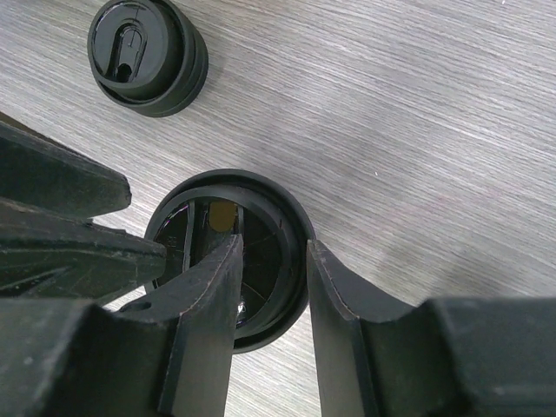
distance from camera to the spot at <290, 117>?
10.8 inches
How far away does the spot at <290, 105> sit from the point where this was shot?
10.8 inches
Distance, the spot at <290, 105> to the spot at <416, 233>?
5.5 inches
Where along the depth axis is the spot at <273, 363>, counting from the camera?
10.8 inches
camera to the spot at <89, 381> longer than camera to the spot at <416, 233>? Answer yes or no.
no
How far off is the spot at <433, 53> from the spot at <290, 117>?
4.6 inches
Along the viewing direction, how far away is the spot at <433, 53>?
10.1 inches
